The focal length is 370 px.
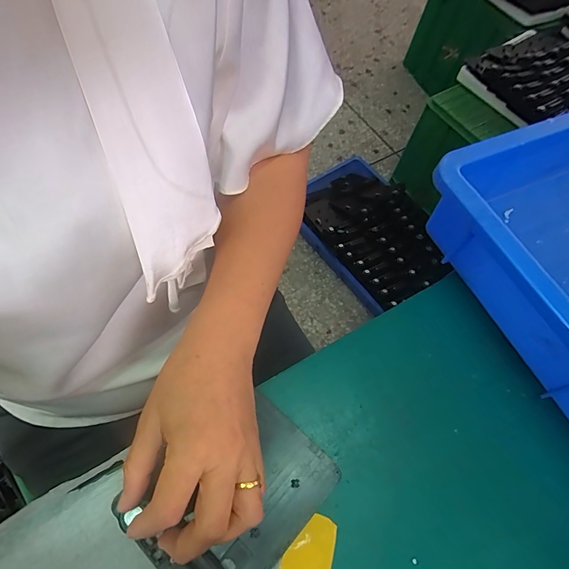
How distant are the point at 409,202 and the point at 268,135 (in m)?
1.09

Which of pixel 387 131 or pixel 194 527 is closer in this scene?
pixel 194 527

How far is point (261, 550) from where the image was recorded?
24.2cm

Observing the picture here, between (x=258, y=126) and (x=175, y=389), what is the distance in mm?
205

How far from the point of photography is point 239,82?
0.26 metres

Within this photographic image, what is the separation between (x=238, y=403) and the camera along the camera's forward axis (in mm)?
235

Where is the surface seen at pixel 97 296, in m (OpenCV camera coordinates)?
(-0.119, 0.008, 0.227)

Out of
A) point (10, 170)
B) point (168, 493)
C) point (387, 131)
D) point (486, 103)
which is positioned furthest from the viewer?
point (387, 131)

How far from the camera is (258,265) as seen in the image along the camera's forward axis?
29.0 cm

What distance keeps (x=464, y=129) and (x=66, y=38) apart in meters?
1.18

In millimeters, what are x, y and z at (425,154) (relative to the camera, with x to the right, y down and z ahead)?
(449, -416, 1274)

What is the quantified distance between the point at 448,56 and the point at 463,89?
55.5 centimetres

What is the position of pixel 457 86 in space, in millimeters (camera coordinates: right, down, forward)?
(524, -600, 1230)

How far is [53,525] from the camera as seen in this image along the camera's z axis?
234 millimetres

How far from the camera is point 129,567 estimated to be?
0.23 m

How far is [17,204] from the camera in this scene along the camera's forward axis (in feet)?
0.56

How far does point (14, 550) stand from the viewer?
8.83 inches

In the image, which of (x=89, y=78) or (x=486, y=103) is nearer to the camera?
(x=89, y=78)

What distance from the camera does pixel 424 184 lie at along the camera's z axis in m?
1.27

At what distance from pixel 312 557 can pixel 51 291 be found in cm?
24.4

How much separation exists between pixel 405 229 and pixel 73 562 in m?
1.19

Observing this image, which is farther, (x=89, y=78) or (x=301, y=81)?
(x=301, y=81)

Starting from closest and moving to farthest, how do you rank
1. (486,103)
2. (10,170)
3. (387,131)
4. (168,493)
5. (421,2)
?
1. (10,170)
2. (168,493)
3. (486,103)
4. (387,131)
5. (421,2)
